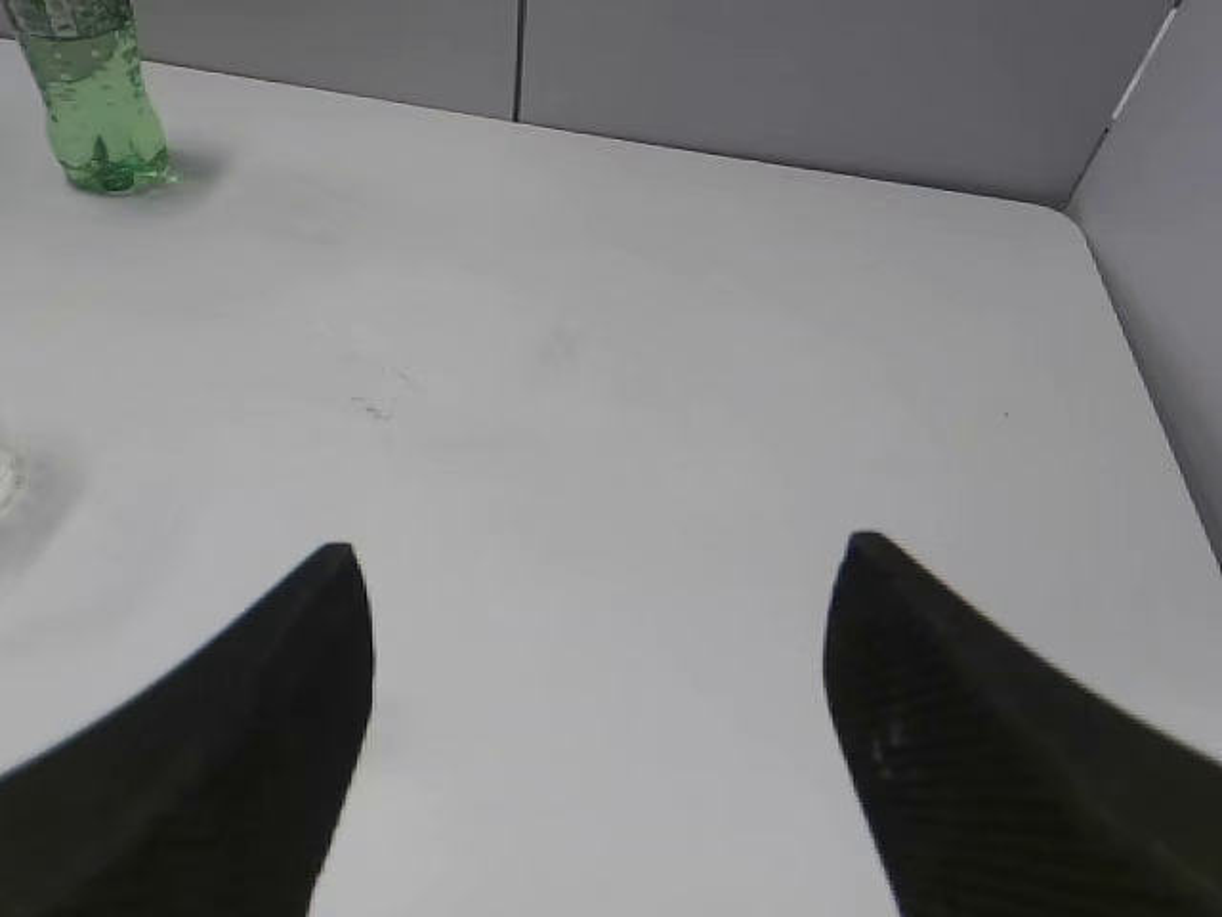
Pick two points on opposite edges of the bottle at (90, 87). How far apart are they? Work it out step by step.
Real size ~ 5.2 cm
Edges: (45, 102), (140, 73)
Size in pixels = sqrt((140 - 45)**2 + (102 - 73)**2) = 99 px
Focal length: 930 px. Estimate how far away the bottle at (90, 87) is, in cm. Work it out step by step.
Distance = focal length * real size / size in pixels = 930 * 5.2 / 99 = 48.8 cm
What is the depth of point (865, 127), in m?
0.644
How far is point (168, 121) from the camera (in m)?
0.615
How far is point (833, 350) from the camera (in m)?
0.530
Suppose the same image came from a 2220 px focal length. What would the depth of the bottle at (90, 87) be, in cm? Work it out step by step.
Distance = focal length * real size / size in pixels = 2220 * 5.2 / 99 = 116.6 cm
